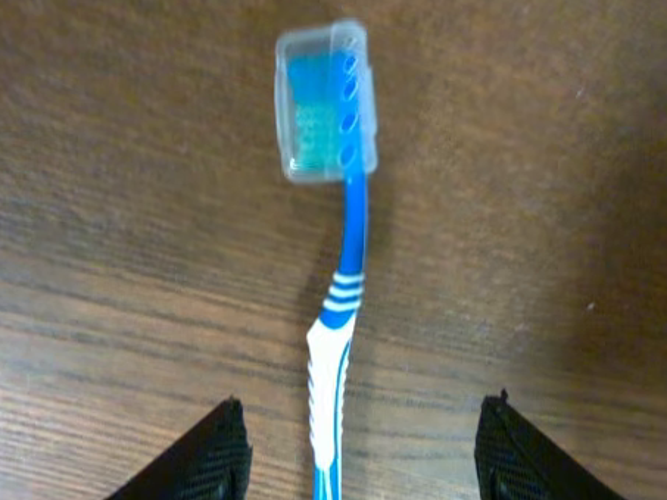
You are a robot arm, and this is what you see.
distance camera the spot at pixel (168,311)
Answer in a sentence.
The z-distance from the camera to the spot at pixel (168,311) is 13.2 centimetres.
How far back from the lens is the blue toothbrush at (333,355)? Answer in a sentence.
In this image, the depth of the blue toothbrush at (333,355) is roughly 13.1 centimetres.
how far between the spot at pixel (570,194) and the blue toothbrush at (333,355)
Answer in a sentence.
From the spot at pixel (570,194) to the blue toothbrush at (333,355) it is 8.3 centimetres.
Checking: how far is the spot at pixel (370,299) from my camera right now? Answer in a sentence.
Relative to the camera, the spot at pixel (370,299) sits at a depth of 13.5 centimetres.
